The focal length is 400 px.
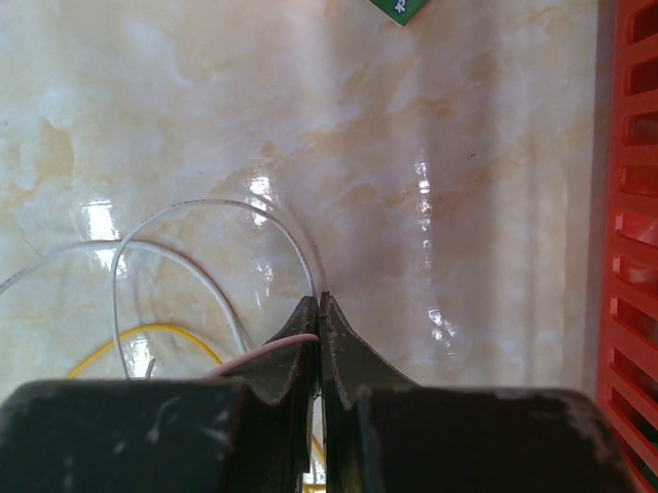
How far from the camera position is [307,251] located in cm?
15.2

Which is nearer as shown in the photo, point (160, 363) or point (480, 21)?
point (480, 21)

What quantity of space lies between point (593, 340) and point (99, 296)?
196 mm

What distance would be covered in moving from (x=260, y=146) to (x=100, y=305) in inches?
3.52

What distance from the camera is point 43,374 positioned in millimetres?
164

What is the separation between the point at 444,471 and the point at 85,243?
0.525ft

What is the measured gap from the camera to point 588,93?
0.457ft

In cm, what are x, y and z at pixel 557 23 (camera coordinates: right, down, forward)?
(7.7, -7.7, 13.4)

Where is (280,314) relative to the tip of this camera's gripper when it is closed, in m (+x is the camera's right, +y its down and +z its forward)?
(-0.015, 0.005, 0.009)

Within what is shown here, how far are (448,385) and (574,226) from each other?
7.8 centimetres

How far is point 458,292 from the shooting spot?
155 mm

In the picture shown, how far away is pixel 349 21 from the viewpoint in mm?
135

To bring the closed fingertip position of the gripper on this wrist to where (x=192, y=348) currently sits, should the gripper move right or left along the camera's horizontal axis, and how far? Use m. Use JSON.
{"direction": "left", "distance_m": 0.051}

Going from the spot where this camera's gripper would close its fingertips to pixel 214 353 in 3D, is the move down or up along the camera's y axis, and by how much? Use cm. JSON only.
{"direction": "down", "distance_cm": 2.2}

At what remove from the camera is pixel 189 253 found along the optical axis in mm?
153

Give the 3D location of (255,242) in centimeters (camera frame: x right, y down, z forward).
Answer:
(-2.8, -0.3, 15.2)

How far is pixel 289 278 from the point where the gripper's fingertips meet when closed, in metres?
0.016

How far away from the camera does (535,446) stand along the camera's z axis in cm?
3.1

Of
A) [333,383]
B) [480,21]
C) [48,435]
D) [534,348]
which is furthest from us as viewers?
[534,348]

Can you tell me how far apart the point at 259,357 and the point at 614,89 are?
133mm

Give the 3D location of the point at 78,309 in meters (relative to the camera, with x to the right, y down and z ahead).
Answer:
(-0.099, 0.024, 0.158)

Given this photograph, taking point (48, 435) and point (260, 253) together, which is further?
point (260, 253)

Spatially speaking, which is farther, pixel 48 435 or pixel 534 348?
pixel 534 348

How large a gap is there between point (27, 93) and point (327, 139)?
0.107 metres

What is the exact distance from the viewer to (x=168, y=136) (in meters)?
0.143

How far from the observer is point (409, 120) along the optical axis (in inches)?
5.58

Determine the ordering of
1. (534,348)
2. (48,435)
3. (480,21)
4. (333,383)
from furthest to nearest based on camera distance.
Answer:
1. (534,348)
2. (480,21)
3. (333,383)
4. (48,435)
